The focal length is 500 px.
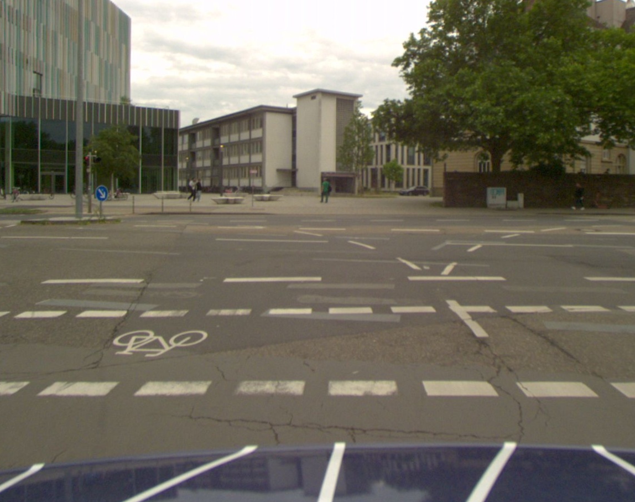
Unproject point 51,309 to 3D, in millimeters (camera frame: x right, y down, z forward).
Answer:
(-3504, 732, 7000)

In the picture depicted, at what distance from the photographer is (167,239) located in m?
14.2

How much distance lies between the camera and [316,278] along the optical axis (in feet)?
28.6

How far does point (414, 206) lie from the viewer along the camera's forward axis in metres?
32.0

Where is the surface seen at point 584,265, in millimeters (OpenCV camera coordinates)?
(5144, 261, 9508)

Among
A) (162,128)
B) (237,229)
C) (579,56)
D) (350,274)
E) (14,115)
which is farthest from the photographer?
(162,128)

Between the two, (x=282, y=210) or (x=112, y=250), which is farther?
(x=282, y=210)

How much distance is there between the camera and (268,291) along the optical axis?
783 cm

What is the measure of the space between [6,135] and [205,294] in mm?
53261

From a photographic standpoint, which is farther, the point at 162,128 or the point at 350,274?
the point at 162,128

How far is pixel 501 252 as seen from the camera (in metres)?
11.3

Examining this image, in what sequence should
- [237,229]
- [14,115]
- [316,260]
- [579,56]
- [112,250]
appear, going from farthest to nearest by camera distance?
1. [14,115]
2. [579,56]
3. [237,229]
4. [112,250]
5. [316,260]

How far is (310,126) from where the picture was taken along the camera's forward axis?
62134mm

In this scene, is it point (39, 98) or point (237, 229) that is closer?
point (237, 229)

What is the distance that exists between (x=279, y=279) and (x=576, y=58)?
91.2ft

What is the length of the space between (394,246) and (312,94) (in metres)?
52.4

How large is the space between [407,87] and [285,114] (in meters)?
30.7

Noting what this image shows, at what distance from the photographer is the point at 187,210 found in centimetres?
2954

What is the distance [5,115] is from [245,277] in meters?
52.2

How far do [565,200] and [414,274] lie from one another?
28278 millimetres

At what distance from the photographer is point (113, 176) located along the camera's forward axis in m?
38.1

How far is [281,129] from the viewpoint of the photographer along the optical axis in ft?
213

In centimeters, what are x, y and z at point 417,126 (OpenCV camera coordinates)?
(670, -821, 3212)
